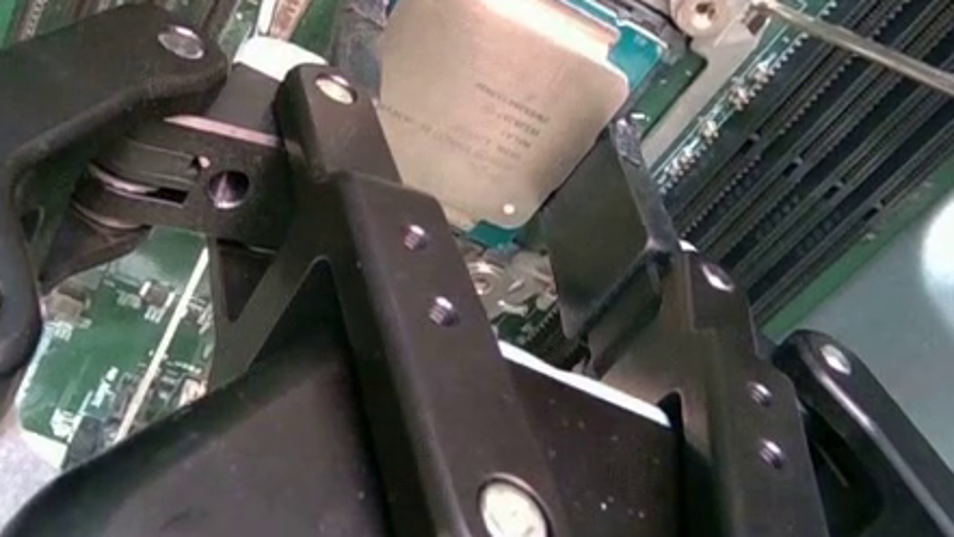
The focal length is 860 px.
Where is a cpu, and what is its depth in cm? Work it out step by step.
Pixel: (505, 81)
Edge pixels: (383, 30), (590, 149)
Size in the image = sqrt((590 - 383)^2 + (149 - 30)^2) = 239 px
True size: about 4.2 cm
Distance = focal length * true size / size in the image = 860 * 4.2 / 239 = 15.1 cm
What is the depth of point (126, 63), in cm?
9.6
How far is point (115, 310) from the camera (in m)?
0.191
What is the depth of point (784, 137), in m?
0.157
